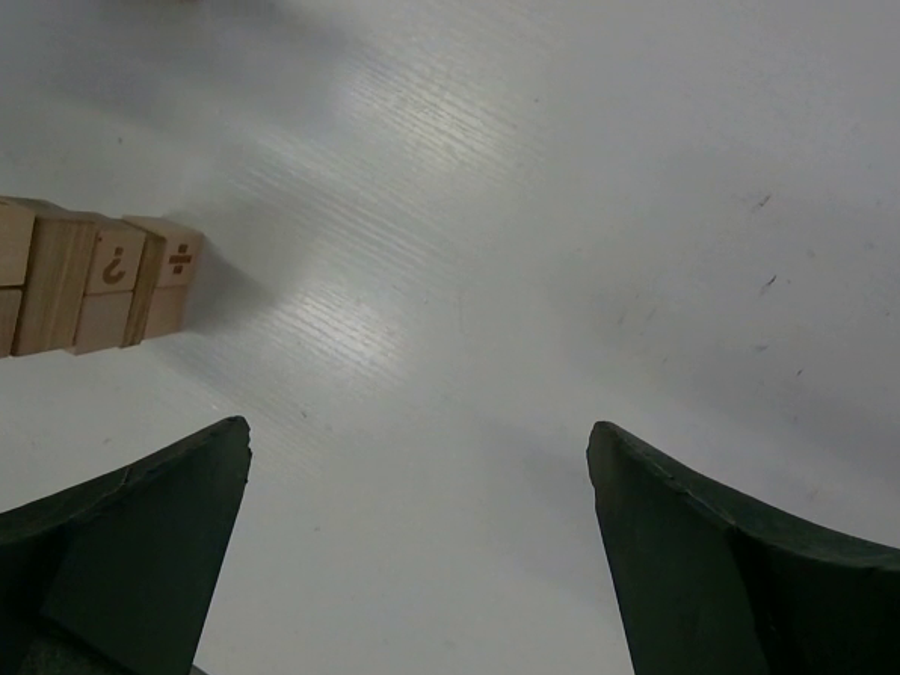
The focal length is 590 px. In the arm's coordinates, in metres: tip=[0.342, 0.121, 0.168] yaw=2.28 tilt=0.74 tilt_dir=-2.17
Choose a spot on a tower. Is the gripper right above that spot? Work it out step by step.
Tower: at (64, 287)
Going straight down, the gripper lands at: (502, 347)
Gap right in the picture ~ -0.174 m
Gap up in the picture ~ 0.032 m
Picture right, in the arm's axes = (cos(yaw), sin(yaw)) = (cos(2.28), sin(2.28)) = (-0.651, 0.759)
Picture up, in the arm's axes = (-sin(yaw), cos(yaw)) = (-0.759, -0.651)
Move = gap right * picture right + gap up * picture up = -0.174 * (-0.651, 0.759) + 0.032 * (-0.759, -0.651) = (0.089, -0.153) m
Target = tip + move = (0.342, 0.121) + (0.089, -0.153) = (0.431, -0.032) m
Distance to move = sqrt(0.089**2 + (-0.153)**2) = 0.177 m
Lined up (within 0.02 m)? 0.177 >= 0.02, so no
